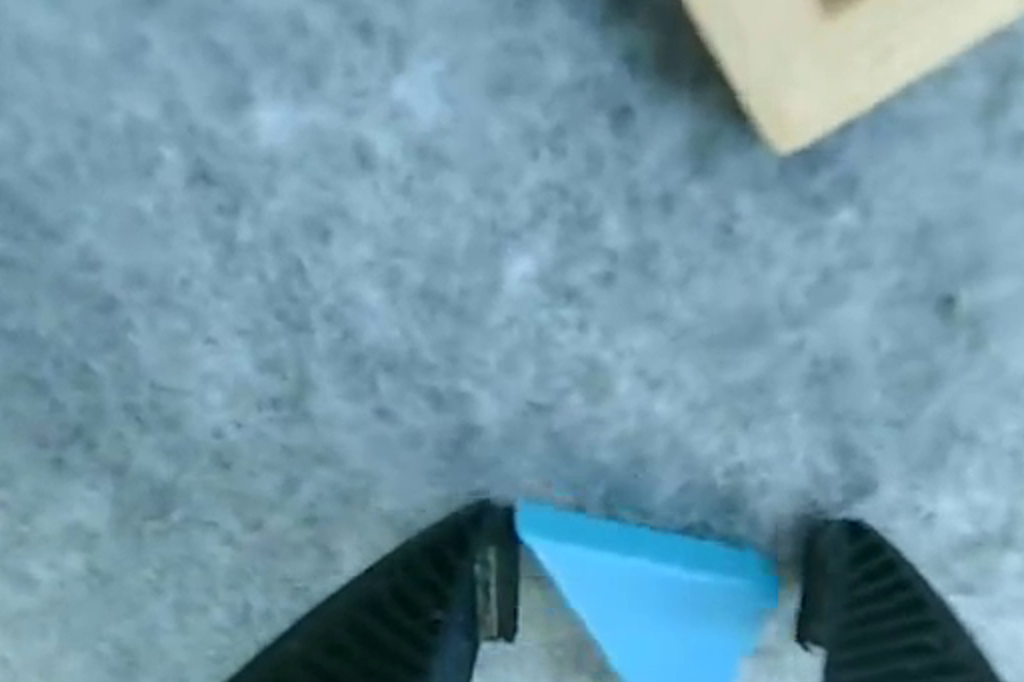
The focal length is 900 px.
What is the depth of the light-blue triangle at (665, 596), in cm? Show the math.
Real span ≈ 2.1 cm
Edges: (599, 642), (736, 548)
Apparent span = √((736 − 599)² + (642 − 548)²) = 166 px
Depth = focal length × real span / apparent span = 900 × 2.1 / 166 = 11.4 cm
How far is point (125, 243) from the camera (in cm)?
10.1
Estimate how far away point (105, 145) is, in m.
0.097
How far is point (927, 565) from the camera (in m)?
0.118
